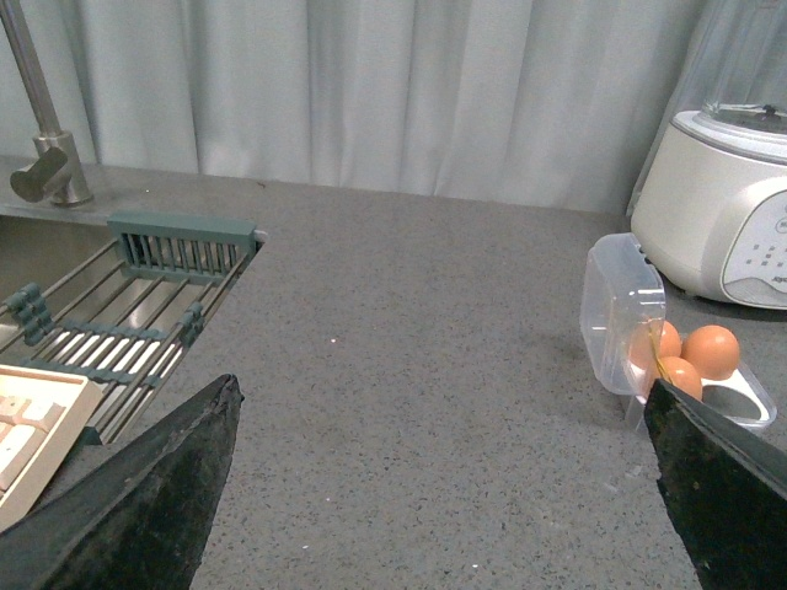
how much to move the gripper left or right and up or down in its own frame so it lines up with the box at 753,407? Right 25.9 centimeters; down 17.9 centimeters.
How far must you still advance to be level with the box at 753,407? Approx. 19.6 centimeters.
